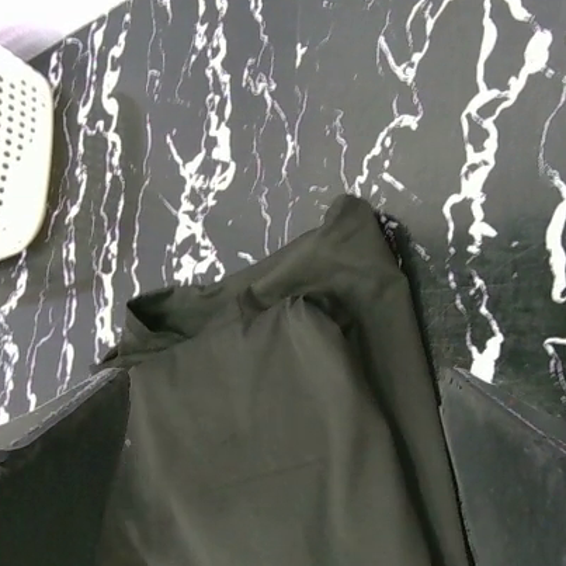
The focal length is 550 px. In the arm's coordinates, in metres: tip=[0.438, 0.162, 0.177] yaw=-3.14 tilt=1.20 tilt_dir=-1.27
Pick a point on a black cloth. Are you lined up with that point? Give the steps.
Black cloth: at (284, 497)
Spot straight below the gripper: (480, 406)
Offset right in the image: about -0.099 m
Offset up in the image: about -0.047 m
Image right, in the arm's axes = (cos(yaw), sin(yaw)) = (cos(-3.14), sin(-3.14)) = (-1.000, -0.002)
Image up, in the arm's axes = (-sin(yaw), cos(yaw)) = (0.002, -1.000)
Move = offset right * image right + offset up * image up = -0.099 * (-1.000, -0.002) + (-0.047) * (0.002, -1.000) = (0.099, 0.047) m
Target = tip + move = (0.438, 0.162) + (0.099, 0.047) = (0.537, 0.209) m
Length of the move = sqrt(0.099^2 + 0.047^2) = 0.110 m
Lined up (within 0.02 m)? 0.110 >= 0.02, so no
